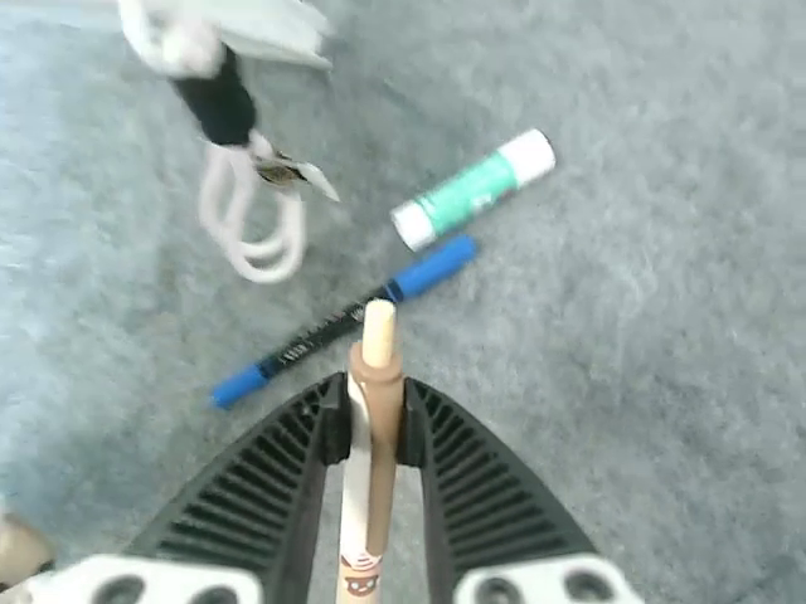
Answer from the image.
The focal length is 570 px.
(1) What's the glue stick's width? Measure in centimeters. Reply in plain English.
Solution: I'd estimate 2.0 cm.
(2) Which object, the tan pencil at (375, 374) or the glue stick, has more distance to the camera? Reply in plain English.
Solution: The glue stick sits farther back.
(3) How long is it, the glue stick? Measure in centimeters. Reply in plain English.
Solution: I make the glue stick about 8.4 cm.
